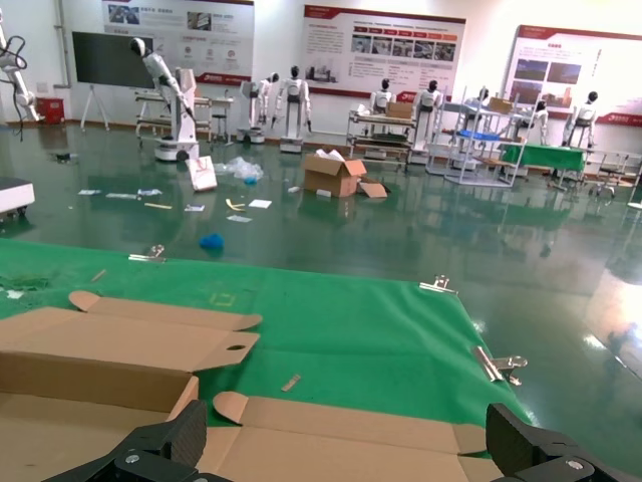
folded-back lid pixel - (330, 428)
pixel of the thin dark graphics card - no thin dark graphics card in this image
